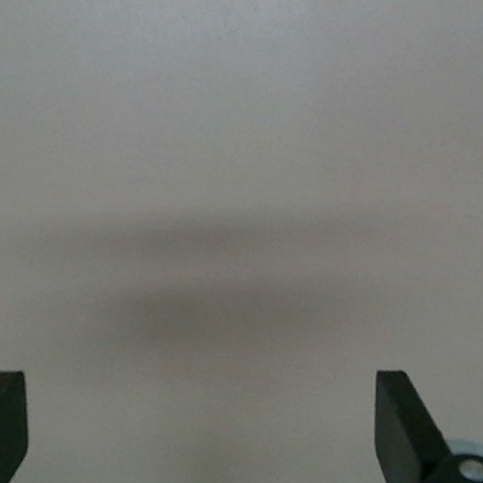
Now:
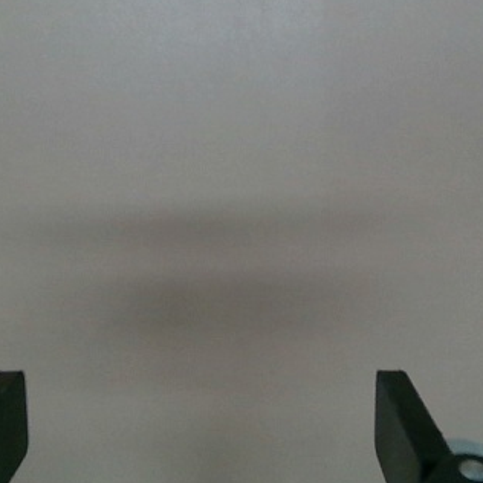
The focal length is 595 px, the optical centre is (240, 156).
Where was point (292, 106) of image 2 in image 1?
[283, 93]
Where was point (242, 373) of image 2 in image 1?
[238, 367]
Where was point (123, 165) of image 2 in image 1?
[112, 158]
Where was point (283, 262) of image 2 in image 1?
[277, 252]
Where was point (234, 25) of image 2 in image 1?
[222, 12]
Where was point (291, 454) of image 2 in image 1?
[290, 448]
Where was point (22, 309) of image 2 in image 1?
[14, 306]
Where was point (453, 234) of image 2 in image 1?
[449, 220]
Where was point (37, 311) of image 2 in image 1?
[29, 307]
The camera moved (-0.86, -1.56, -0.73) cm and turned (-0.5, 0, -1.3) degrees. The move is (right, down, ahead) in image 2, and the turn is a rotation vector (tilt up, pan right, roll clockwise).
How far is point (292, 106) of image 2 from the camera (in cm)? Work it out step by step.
Same point in image 1: (283, 93)
Lens distortion: small
Corrected for the turn = (283, 93) rotated by (0.5, 0, 1.3) degrees = (285, 89)
Disparity in y = 89 - 106 = -17 px
Pixels from centre = 89 - 156 = -67 px
Depth = (focal length * move down - pixels from centre * move ahead) / disparity = (595 * (-1.56) - (-67) * (-0.73)) / (-17) = (-928.2 - 48.91) / (-17) = -977.11 / (-17) = 57.5 cm
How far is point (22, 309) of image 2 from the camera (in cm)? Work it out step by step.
Same point in image 1: (14, 306)
Lens distortion: small
Corrected for the turn = (14, 306) rotated by (0.5, 0, 1.3) degrees = (11, 295)
Disparity in y = 295 - 309 = -14 px
Pixels from centre = 295 - 156 = 139 px
Depth = (focal length * move down - pixels from centre * move ahead) / disparity = (595 * (-1.56) - 139 * (-0.73)) / (-14) = (-928.2 - (-101.47)) / (-14) = -826.73 / (-14) = 59.1 cm
